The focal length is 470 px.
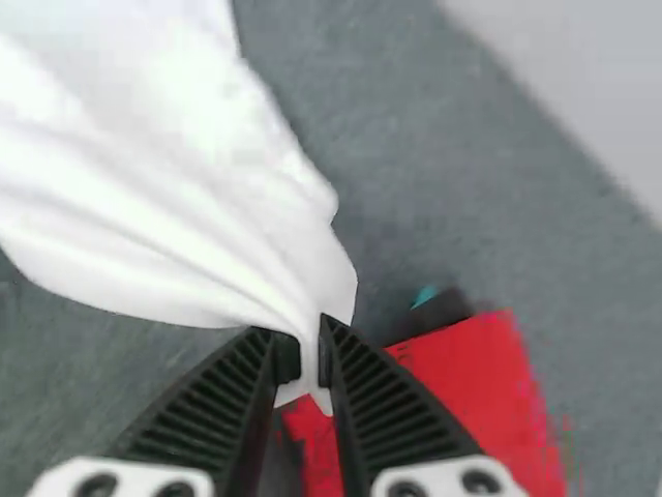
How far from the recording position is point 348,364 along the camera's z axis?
0.113m

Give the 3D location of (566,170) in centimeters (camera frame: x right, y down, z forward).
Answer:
(22.9, -8.0, 47.6)

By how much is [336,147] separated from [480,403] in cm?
21.8

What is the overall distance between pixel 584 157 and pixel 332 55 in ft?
0.907

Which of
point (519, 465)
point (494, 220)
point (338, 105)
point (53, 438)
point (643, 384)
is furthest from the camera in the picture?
point (643, 384)

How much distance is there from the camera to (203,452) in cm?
8.2

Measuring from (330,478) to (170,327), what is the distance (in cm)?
14.1

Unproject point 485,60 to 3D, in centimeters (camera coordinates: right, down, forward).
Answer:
(13.8, -18.0, 44.6)

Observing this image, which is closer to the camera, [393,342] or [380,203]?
[393,342]

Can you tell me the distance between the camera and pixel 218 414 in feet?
0.303

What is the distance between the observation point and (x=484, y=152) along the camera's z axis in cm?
43.6

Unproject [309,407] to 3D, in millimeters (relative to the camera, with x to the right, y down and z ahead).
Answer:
(-20, 100, 295)

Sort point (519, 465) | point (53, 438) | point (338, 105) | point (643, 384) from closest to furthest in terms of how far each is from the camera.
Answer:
point (53, 438) < point (519, 465) < point (338, 105) < point (643, 384)

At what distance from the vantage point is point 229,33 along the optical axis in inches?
12.76

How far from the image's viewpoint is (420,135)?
40.9 centimetres

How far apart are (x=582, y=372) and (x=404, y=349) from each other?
0.244 m

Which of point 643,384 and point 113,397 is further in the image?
point 643,384

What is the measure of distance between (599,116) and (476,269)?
18.1 centimetres

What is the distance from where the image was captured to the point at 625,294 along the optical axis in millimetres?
491

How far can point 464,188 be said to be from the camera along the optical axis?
1.388 feet

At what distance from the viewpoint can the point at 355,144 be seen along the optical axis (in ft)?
1.252

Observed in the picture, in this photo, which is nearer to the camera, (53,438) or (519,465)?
(53,438)

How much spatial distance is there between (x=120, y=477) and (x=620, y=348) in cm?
52.5
